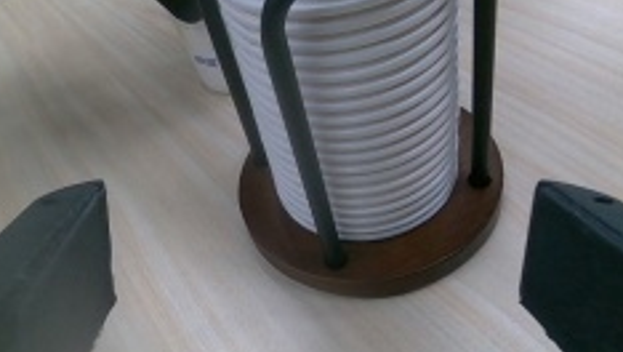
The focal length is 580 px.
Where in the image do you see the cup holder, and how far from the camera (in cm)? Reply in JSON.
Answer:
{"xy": [376, 246], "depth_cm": 21.4}

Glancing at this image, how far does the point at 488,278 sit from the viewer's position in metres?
0.212

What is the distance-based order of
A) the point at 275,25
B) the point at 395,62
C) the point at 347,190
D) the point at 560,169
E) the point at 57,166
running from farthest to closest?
the point at 57,166 → the point at 560,169 → the point at 347,190 → the point at 395,62 → the point at 275,25

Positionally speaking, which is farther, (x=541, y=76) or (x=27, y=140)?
(x=27, y=140)

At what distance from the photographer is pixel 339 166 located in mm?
189

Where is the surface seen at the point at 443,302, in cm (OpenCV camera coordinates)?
(4.6, 4.5, 20.9)

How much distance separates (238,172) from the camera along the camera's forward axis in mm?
270

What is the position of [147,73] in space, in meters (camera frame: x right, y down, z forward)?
(-0.098, -0.061, 0.339)

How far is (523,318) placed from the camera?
0.200m

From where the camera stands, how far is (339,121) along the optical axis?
0.175m

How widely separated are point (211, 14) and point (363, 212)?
0.285ft

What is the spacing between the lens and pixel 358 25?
151mm

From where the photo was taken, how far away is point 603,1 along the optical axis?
304mm

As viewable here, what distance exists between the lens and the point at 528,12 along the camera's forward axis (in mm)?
310

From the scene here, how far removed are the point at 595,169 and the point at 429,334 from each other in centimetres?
9.7

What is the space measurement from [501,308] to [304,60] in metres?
0.111

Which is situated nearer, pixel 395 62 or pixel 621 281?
pixel 621 281

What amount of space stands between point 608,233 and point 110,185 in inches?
9.62
